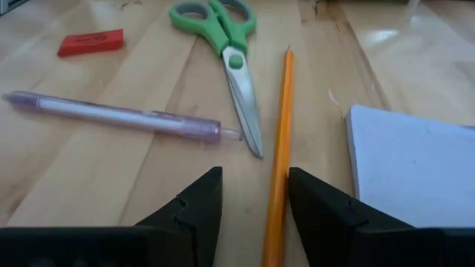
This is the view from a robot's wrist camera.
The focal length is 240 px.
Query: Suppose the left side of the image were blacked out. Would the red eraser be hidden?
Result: Yes
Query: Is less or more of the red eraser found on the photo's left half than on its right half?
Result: More
